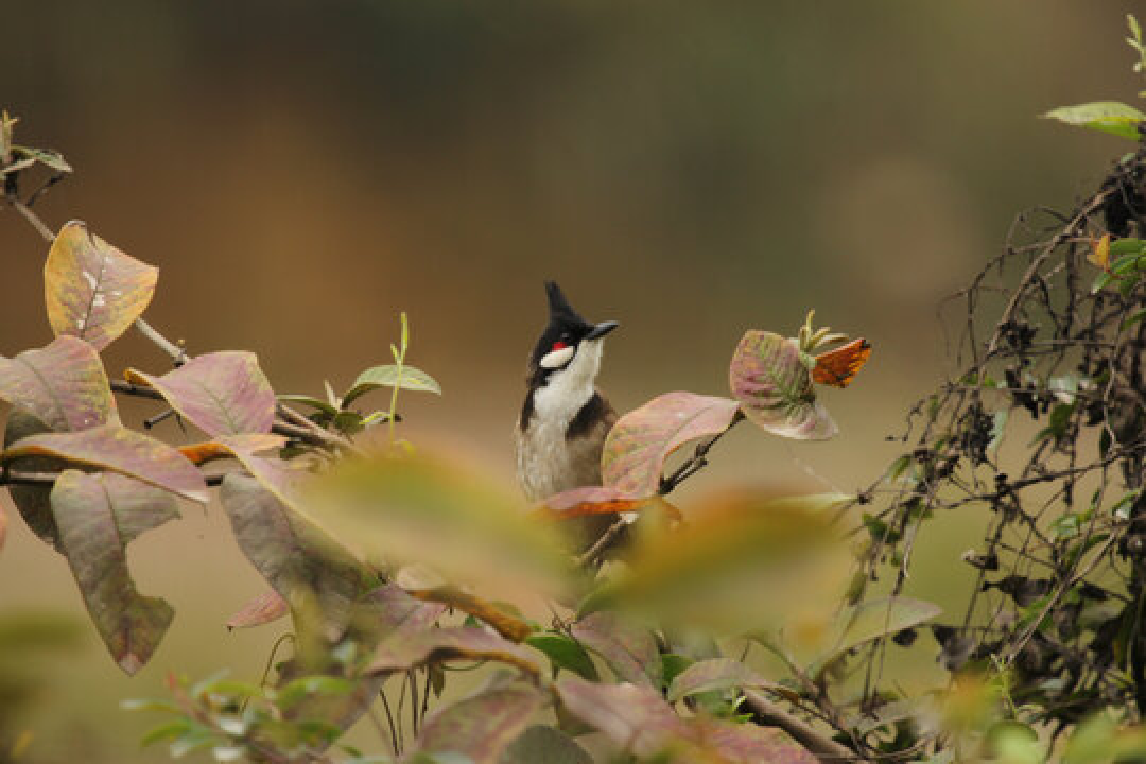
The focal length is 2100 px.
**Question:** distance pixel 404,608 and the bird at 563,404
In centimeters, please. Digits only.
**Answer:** 54.9

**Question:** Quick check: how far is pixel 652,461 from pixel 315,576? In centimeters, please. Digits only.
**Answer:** 7.4

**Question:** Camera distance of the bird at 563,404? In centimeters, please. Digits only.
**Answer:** 88.9

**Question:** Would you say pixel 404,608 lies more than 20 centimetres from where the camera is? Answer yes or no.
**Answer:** Yes.

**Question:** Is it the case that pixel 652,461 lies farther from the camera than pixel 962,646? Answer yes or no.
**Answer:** No.

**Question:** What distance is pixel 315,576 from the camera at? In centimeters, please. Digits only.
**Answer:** 33.5

